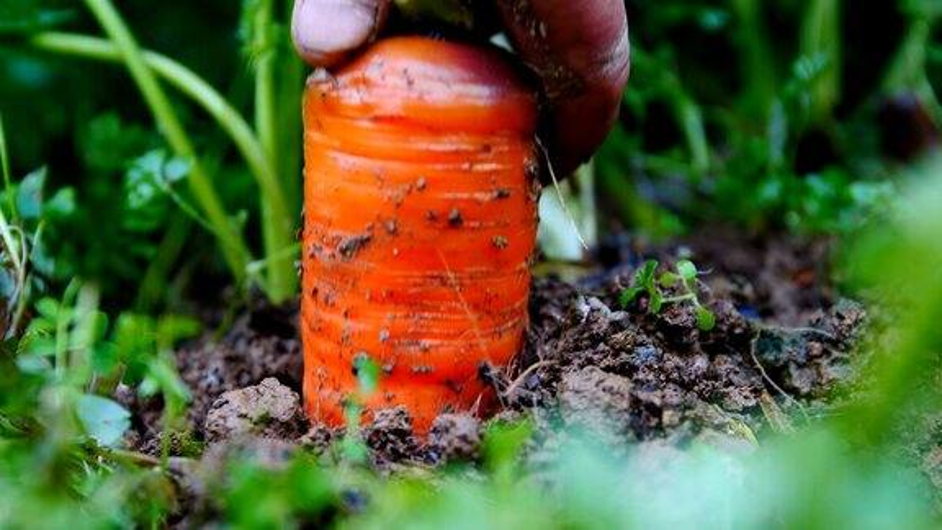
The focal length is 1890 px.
object width the carrot @ (416, 228): 2 inches
the carrot @ (416, 228) distance to camera: 14 inches
estimated 3D distance, the carrot @ (416, 228) to the green stem @ (190, 92): 5 inches
